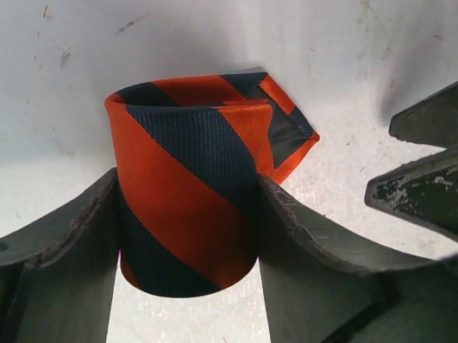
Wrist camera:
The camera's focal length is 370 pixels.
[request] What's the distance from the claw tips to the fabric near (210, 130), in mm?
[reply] approx. 46 mm
